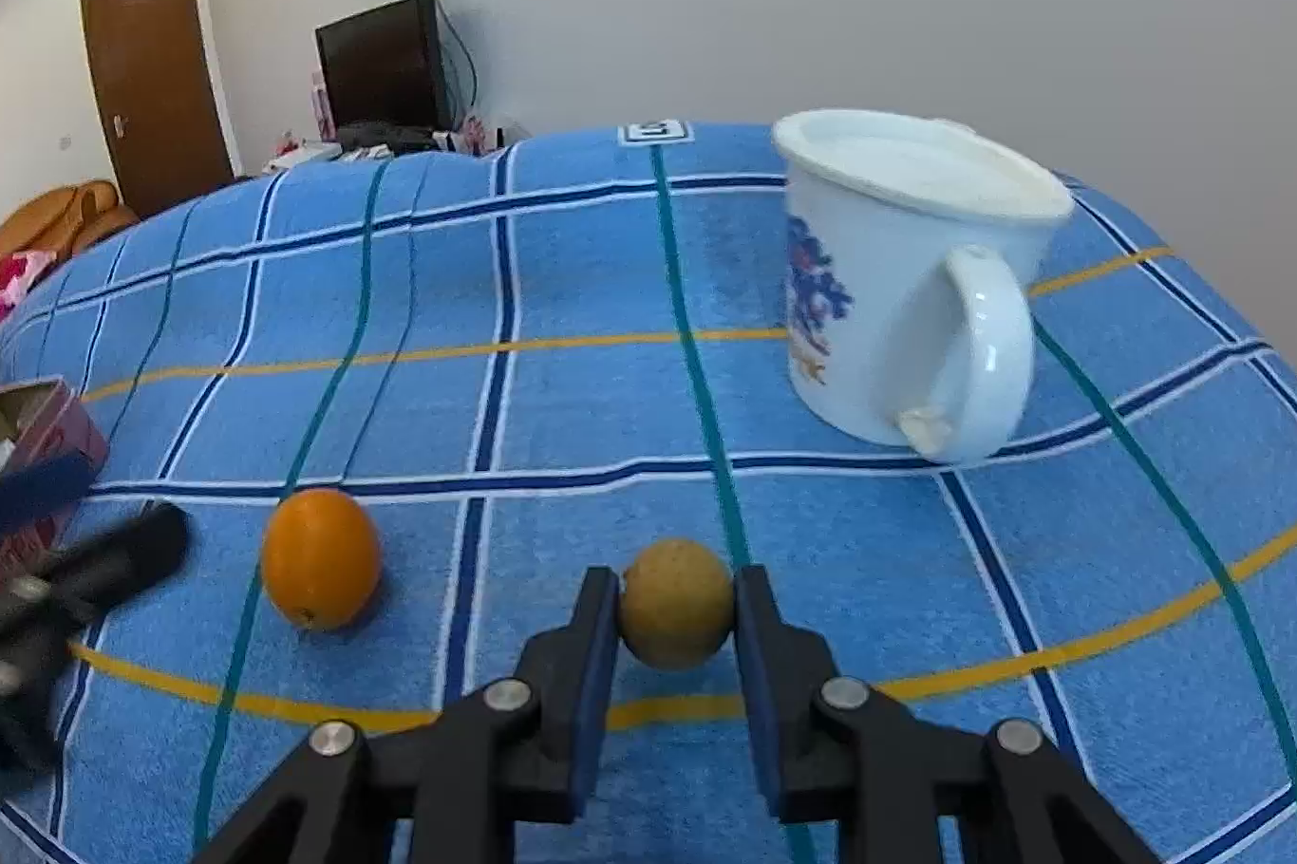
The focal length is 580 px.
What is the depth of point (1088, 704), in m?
0.117
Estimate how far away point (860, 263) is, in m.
0.151
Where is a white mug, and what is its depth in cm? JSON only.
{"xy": [922, 232], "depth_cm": 13.4}
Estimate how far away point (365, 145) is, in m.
1.693
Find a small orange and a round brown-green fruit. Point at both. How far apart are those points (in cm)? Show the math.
Small orange: at (320, 553), depth ≈ 13.0 cm
Round brown-green fruit: at (679, 600), depth ≈ 11.0 cm
Difference across the image ≈ 9.3 cm
Depth difference = 13.0 − 11.0 = 2.0 cm
Straight-line distance = √(difference across the image² + depth difference²) = √(9.3² + 2.0²) = 9.5 cm
